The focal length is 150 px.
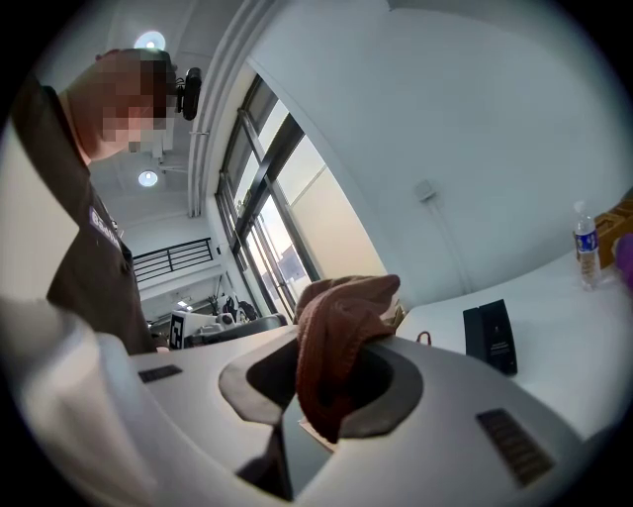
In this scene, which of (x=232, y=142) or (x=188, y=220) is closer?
(x=232, y=142)

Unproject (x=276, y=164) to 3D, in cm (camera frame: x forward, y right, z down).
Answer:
(169.3, -55.3, -111.2)

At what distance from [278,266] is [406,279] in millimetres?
1840

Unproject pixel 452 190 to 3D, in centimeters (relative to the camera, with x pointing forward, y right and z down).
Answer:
(50.8, 58.8, -27.7)

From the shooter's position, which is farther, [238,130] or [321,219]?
[238,130]

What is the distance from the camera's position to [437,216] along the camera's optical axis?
583mm

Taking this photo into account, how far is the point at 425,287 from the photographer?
68.3 cm

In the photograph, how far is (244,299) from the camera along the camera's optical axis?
3276 millimetres

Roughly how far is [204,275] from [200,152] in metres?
3.300

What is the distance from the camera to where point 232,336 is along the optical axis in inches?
5.76

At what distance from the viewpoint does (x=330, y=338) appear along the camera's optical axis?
0.075 meters

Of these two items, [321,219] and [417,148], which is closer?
[417,148]

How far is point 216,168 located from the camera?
3.137 meters

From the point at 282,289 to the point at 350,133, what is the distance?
209.4 cm

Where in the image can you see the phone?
(491, 338)

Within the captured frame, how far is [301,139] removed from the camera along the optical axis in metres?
1.429

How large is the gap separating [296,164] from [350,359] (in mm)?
1869

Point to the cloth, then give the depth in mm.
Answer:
[337, 338], 75 mm

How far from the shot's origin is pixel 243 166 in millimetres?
2540
